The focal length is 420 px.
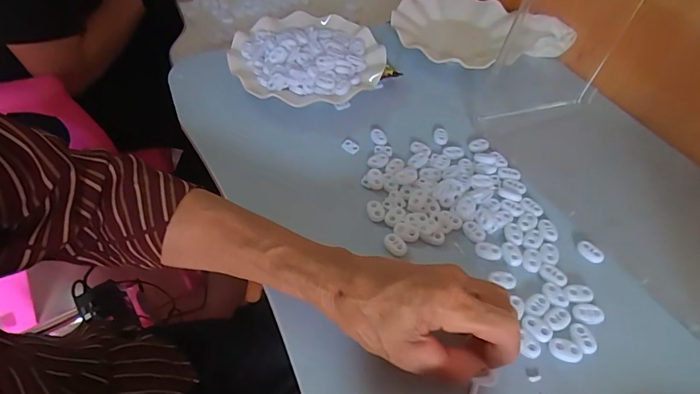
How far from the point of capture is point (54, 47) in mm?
665

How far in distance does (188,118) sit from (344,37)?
0.219m

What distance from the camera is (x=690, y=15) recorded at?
1.352ft

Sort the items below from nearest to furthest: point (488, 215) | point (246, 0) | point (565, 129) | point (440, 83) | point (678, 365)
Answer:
point (678, 365) → point (488, 215) → point (565, 129) → point (440, 83) → point (246, 0)

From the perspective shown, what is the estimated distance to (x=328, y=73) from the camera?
486 millimetres

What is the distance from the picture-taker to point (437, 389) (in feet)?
0.932

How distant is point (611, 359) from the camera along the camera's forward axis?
302 millimetres

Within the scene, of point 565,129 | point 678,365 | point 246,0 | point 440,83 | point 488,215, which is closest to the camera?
point 678,365

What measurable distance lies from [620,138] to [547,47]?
17.4 centimetres

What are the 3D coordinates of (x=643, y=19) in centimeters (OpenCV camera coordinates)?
(30.3, -18.4, 43.8)

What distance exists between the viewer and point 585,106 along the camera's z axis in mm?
486

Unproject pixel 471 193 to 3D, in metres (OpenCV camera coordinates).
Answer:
(0.113, -0.003, 0.395)

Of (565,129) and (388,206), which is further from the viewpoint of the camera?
(565,129)

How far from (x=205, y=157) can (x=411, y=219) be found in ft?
0.701

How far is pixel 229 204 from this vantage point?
331mm

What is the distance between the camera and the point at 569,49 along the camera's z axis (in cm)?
55.2

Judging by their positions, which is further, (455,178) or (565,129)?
(565,129)

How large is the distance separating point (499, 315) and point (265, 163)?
0.876 feet

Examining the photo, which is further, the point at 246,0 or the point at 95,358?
the point at 246,0

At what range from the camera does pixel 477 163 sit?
42.7cm

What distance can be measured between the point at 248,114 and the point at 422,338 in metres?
0.305

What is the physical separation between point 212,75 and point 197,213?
24.1 cm

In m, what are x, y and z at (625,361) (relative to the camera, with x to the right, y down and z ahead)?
(0.196, 0.117, 0.301)
